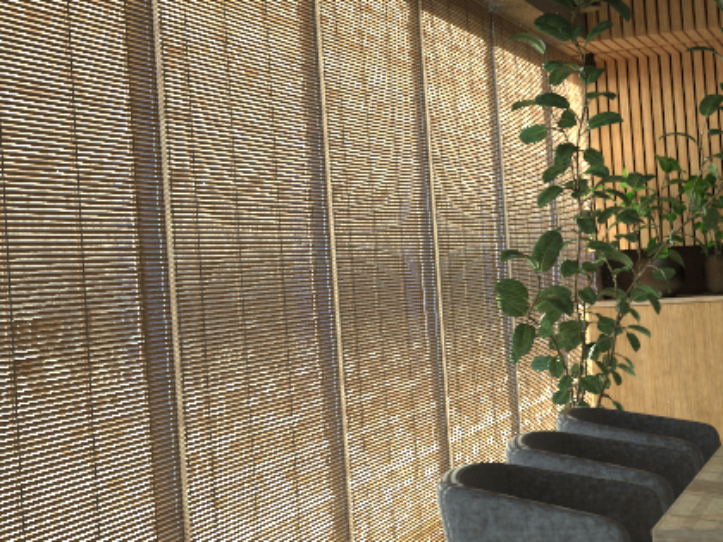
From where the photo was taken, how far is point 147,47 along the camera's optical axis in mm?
4638

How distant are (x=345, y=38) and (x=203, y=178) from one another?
1.63m

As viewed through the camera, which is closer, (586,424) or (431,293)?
(586,424)

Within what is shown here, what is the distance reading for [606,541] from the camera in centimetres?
445

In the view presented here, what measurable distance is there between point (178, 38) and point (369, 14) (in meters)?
2.00

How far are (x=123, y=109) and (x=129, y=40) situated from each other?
0.22 metres

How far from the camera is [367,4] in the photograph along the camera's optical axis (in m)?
6.69

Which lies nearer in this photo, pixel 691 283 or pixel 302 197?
pixel 302 197

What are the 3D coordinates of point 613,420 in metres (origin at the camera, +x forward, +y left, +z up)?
(6.84, -1.12, -0.66)

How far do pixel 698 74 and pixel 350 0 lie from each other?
5.42m

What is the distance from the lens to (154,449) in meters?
4.52

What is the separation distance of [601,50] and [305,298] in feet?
19.2

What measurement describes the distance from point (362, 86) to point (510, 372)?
9.27ft

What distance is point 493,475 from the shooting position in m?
5.10

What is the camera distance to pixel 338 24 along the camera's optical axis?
6.30 metres

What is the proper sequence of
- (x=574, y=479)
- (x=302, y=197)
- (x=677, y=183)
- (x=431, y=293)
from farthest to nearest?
1. (x=677, y=183)
2. (x=431, y=293)
3. (x=302, y=197)
4. (x=574, y=479)

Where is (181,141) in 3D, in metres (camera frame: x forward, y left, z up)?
(4.82, 0.57, 0.41)

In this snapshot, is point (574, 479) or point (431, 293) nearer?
point (574, 479)

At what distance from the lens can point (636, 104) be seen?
11398 millimetres

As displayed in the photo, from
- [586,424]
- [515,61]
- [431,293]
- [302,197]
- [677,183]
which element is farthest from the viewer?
[677,183]

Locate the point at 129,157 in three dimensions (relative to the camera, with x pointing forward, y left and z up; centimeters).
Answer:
(451, 69, 34)

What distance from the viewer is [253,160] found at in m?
5.37

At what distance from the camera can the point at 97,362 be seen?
4.23m
